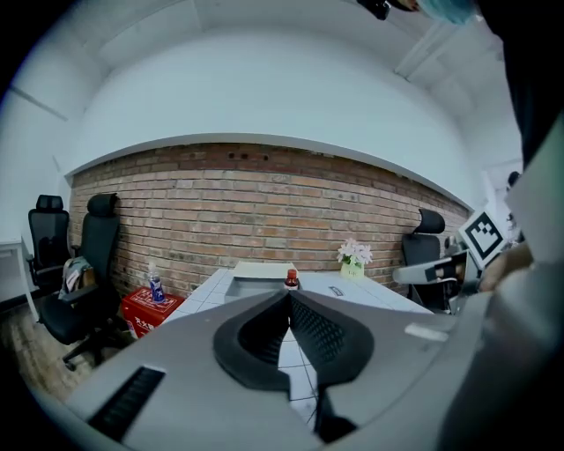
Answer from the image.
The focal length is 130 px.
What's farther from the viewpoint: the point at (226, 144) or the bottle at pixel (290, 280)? the point at (226, 144)
